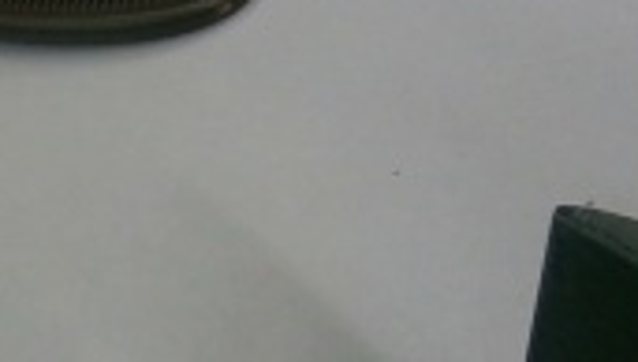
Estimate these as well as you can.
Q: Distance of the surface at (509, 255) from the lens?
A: 15.7 cm.
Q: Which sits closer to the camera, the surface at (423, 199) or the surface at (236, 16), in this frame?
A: The surface at (423, 199).
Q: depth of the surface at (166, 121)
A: 18.4 cm.
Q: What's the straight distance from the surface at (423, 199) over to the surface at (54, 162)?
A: 8.2 cm.
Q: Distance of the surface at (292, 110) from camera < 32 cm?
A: Yes.
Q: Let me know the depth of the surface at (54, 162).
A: 18.1 cm.
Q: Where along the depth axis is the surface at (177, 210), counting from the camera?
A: 17.0 cm.
